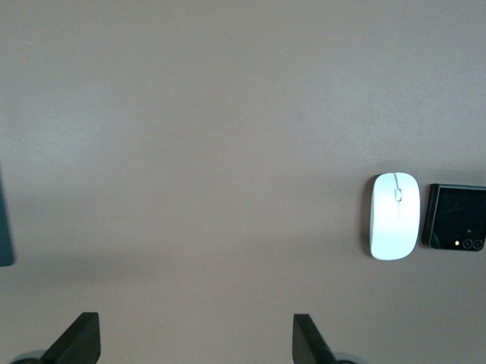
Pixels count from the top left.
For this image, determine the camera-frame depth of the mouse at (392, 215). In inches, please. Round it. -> 16 in
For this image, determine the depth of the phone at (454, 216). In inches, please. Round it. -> 16 in
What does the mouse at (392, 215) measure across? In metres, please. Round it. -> 0.06 m
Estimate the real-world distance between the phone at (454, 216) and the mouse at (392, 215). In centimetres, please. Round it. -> 9 cm
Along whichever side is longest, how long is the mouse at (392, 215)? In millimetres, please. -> 110 mm
